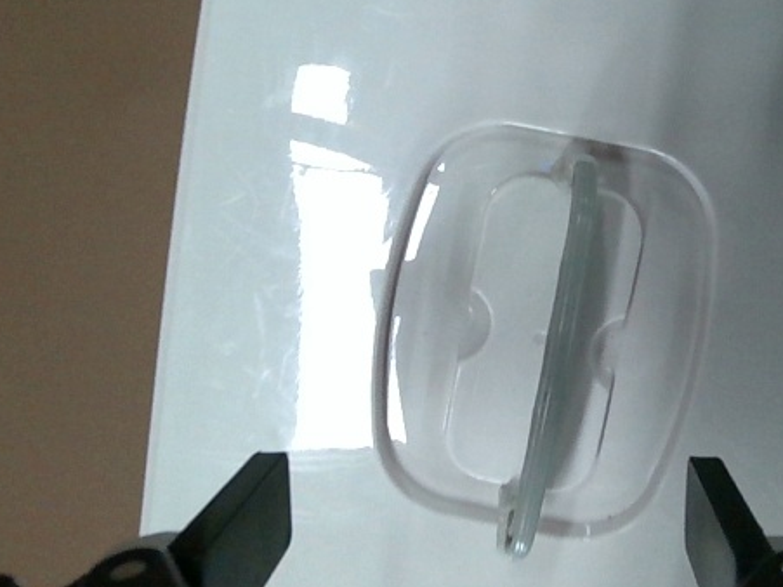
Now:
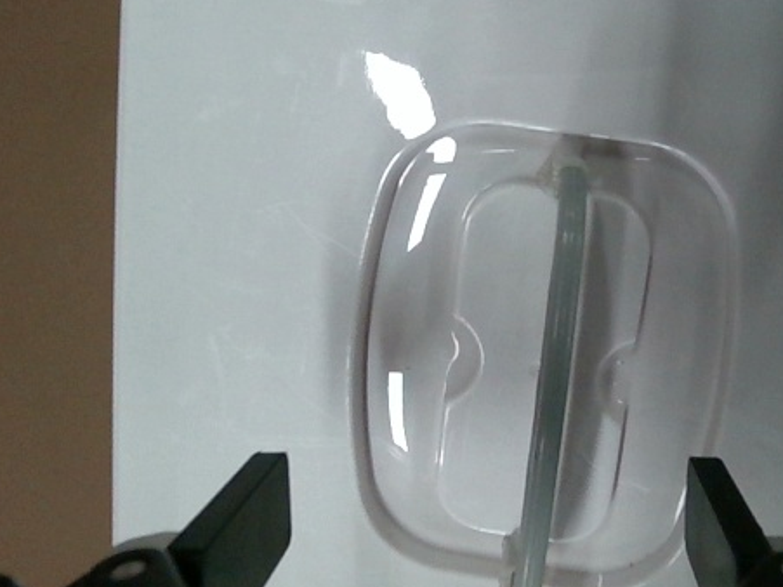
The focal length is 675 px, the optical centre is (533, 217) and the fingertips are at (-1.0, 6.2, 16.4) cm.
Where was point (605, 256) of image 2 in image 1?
[603, 242]
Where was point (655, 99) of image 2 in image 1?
[656, 115]
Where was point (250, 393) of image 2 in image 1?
[286, 349]
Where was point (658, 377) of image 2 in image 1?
[642, 352]
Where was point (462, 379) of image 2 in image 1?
[474, 343]
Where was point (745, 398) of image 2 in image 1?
[714, 381]
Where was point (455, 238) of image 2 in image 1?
[477, 220]
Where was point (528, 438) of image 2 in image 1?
[532, 400]
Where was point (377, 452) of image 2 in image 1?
[394, 410]
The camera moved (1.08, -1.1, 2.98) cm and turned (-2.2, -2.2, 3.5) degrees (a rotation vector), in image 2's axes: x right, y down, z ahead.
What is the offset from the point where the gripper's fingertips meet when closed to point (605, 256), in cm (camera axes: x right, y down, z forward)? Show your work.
In image 1: (603, 242)
Lens distortion: small
With the camera's turn undone = (603, 242) rotated by (2.2, 2.2, -3.5) degrees = (630, 211)
Disparity in y = 211 - 256 = -45 px
Pixels from centre = 211 - 217 = -6 px
Depth = (focal length · move down - pixels from centre · move ahead) / disparity = (675 · (-1.1) - (-6) · 2.98) / (-45) = (-742.5 - (-17.88)) / (-45) = -724.62 / (-45) = 16.1 cm
Right of the camera = (x - centre x) · depth / focal length = (605 - 533) · 16.1 / 675 = 1.7 cm
Down from the camera = (y - centre y) · depth / focal length = (256 - 217) · 16.1 / 675 = 0.9 cm
Offset = (right, down, depth) - fingertips = (1.7, 0.9, 16.1) - (-1.0, 6.2, 16.4) = (2.7, -5.3, -0.3) cm
Between the fingers? no
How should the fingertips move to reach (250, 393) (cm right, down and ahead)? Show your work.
In image 1: (286, 349)
Lens distortion: small
With the camera's turn undone = (286, 349) rotated by (2.2, 2.2, -3.5) degrees = (324, 334)
Disparity in x = 324 - 250 = 74 px
Pixels from centre = 324 - 533 = -209 px
Depth = (focal length · move right - pixels from centre · move ahead) / disparity = (675 · 1.08 - (-209) · 2.98) / 74 = (729 - (-622.82)) / 74 = 1351.82 / 74 = 18.3 cm
Right of the camera = (x - centre x) · depth / focal length = (250 - 533) · 18.3 / 675 = -7.7 cm
Down from the camera = (y - centre y) · depth / focal length = (393 - 217) · 18.3 / 675 = 4.8 cm
Offset = (right, down, depth) - fingertips = (-7.7, 4.8, 18.3) - (-1.0, 6.2, 16.4) = (-6.7, -1.4, 1.9) cm
Between the fingers? no
